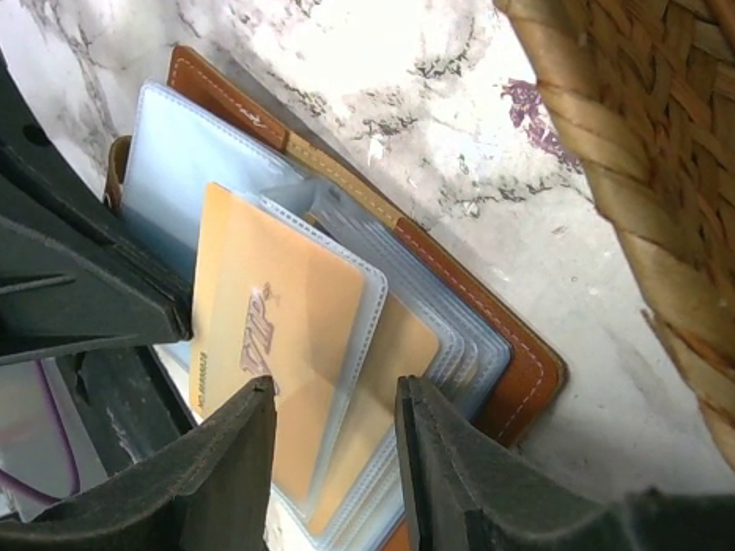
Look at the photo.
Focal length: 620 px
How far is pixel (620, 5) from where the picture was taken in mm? 88 mm
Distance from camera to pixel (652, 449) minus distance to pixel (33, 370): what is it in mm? -389 mm
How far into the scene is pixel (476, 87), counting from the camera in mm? 138 mm
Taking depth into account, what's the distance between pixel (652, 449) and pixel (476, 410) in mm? 39 mm
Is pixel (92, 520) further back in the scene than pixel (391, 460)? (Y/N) N
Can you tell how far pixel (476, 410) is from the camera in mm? 143 mm
